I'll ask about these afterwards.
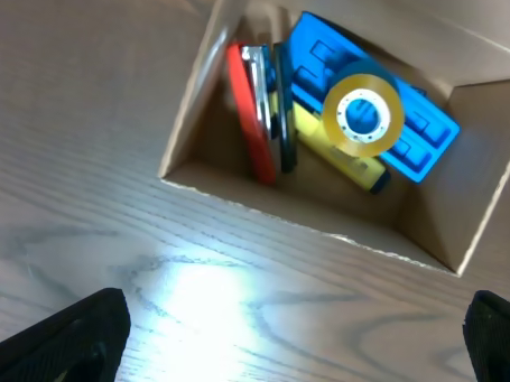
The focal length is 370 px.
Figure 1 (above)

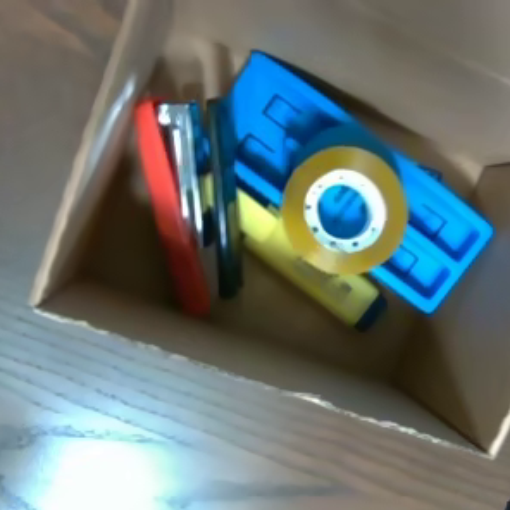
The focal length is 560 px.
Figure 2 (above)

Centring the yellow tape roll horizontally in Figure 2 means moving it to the left.
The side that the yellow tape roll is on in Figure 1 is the right.
